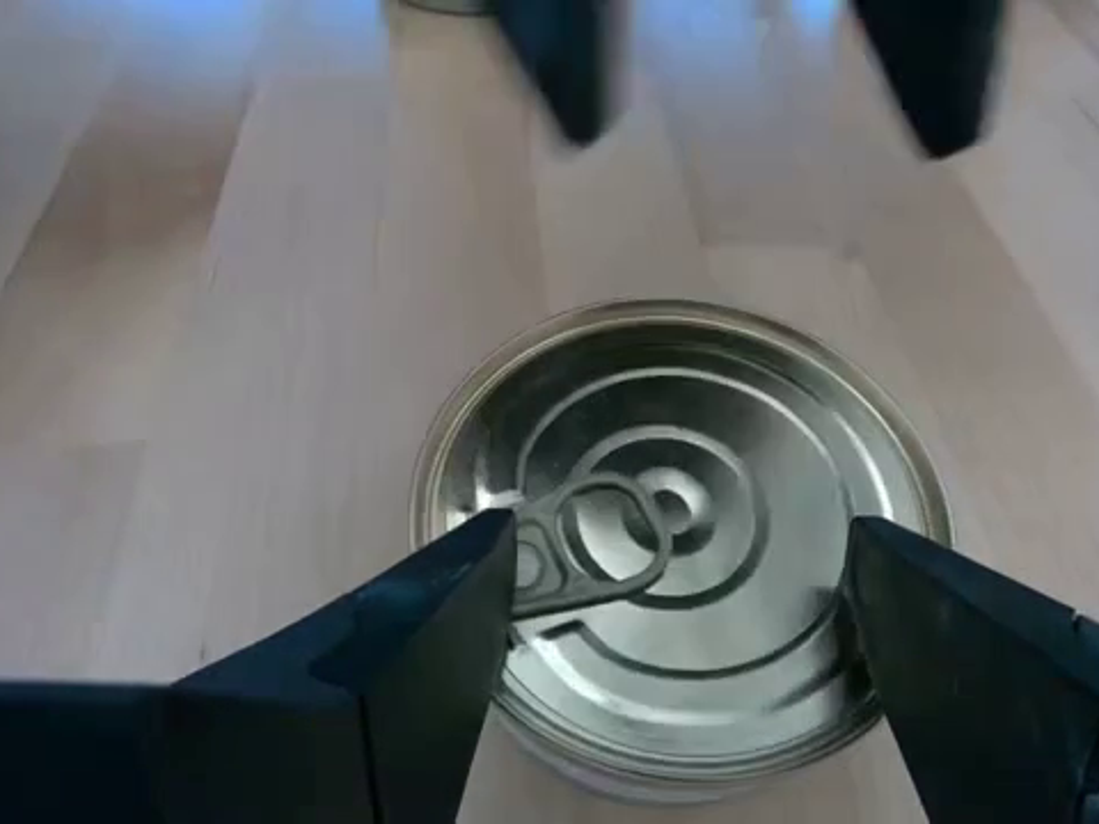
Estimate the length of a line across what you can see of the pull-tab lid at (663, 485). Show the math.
Physical span ~ 8.3 cm
Edge pixels: (574, 311), (807, 763)
Span in the image = sqrt((807 - 574)**2 + (763 - 311)**2) = 509 px
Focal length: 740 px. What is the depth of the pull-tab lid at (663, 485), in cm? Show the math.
Distance = focal length * physical span / span in the image = 740 * 8.3 / 509 = 12.1 cm
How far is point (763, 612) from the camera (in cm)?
11.2
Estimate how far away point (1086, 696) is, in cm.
6.0
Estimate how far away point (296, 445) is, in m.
0.164
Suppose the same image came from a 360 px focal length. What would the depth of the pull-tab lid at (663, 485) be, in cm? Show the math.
Distance = focal length * physical span / span in the image = 360 * 8.3 / 509 = 5.9 cm
